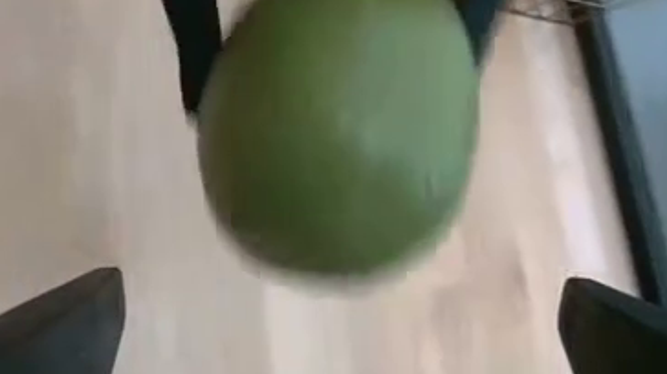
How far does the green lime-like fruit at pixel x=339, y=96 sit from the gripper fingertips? 4.2cm
